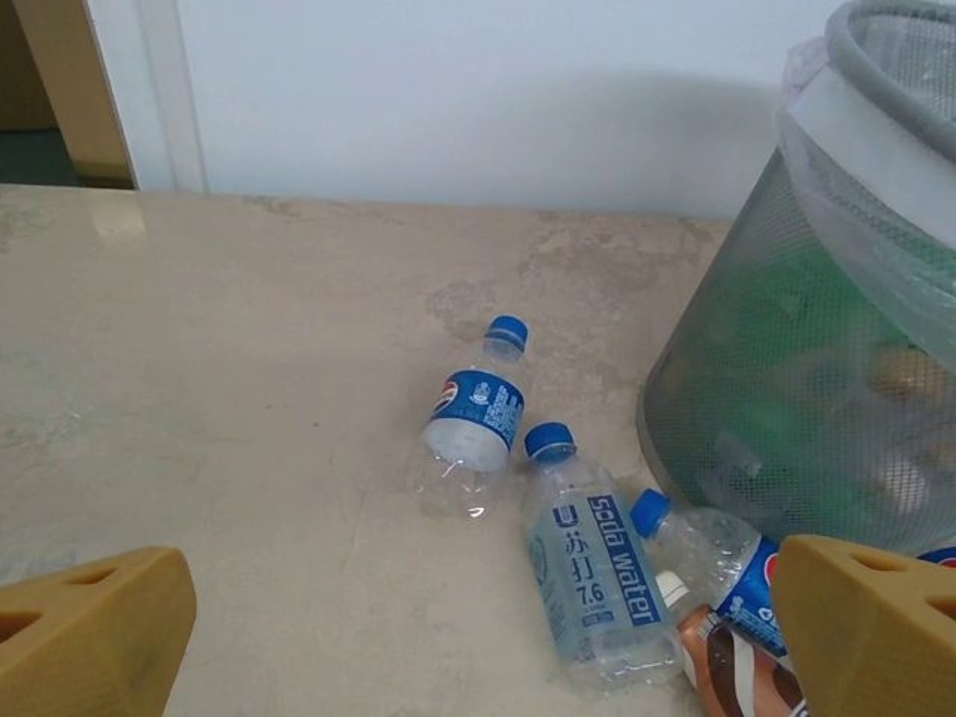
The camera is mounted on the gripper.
Looking at this photo, which direction (right or left) should the gripper shift to avoid the brown-labelled bottle at [747, 672]?
Answer:
left
If you had to move the bin at [807, 342] by hand to line it up with the gripper, which sideways direction in the image would you move it?
Answer:
left
Quick question: up or down in the image to get the gripper away from the brown-labelled bottle at [747, 672]?
Answer:
up
